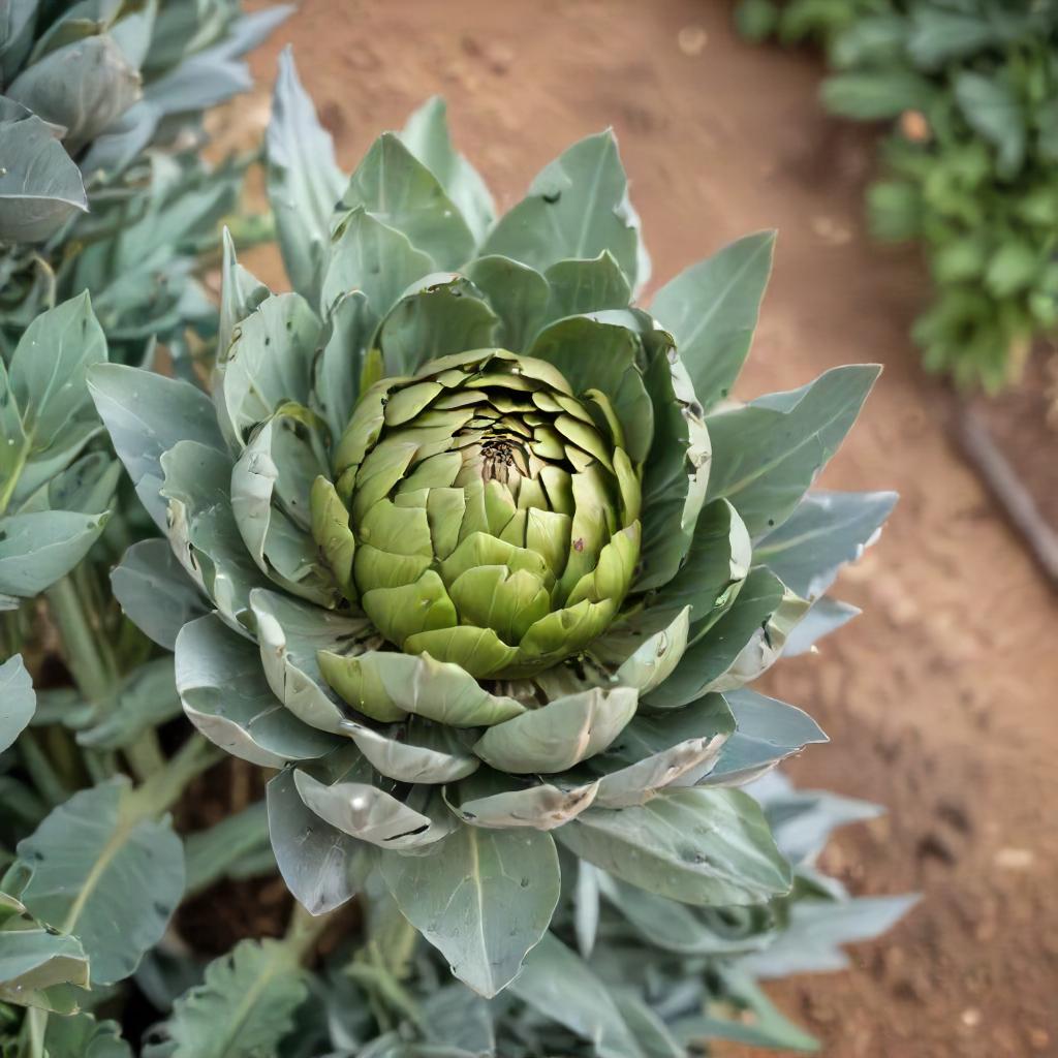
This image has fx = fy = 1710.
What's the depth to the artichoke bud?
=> 48.5 cm.
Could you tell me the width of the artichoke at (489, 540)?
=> 25.8 cm.
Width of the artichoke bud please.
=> 9.6 cm.
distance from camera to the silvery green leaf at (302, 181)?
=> 55.8 cm.
